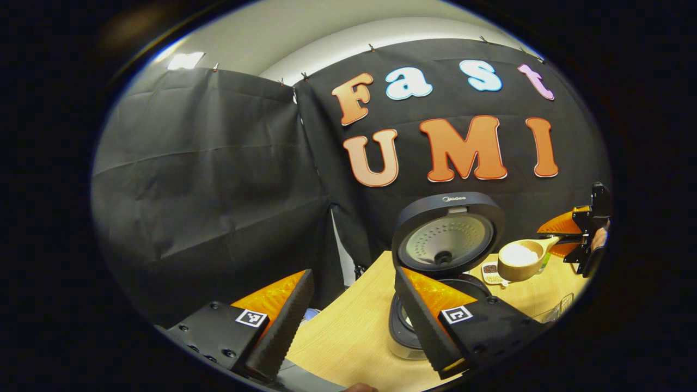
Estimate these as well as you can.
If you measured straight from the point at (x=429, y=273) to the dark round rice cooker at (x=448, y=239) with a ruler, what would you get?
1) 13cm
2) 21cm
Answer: 1)
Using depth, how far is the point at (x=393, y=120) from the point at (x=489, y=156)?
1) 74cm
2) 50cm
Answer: 2)
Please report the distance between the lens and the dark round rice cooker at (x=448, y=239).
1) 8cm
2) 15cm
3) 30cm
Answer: 3)
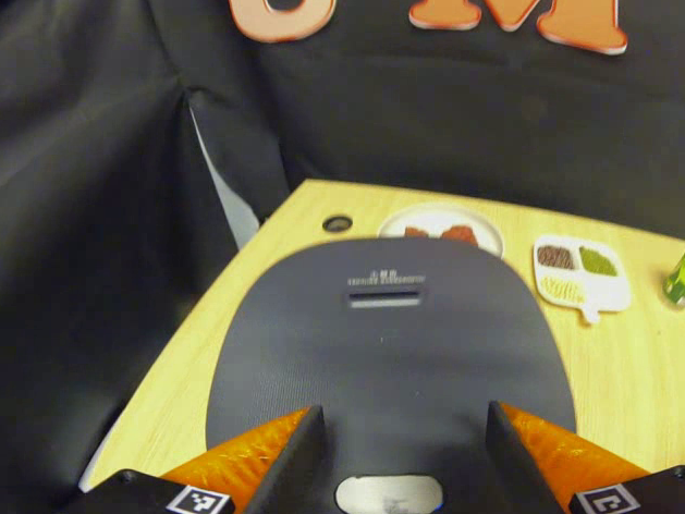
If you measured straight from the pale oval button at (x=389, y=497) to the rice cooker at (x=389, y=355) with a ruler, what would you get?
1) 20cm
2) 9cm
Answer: 2)
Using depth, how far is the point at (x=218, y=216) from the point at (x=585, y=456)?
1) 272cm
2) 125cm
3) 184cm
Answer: 2)
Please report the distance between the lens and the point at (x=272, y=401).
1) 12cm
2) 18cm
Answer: 2)
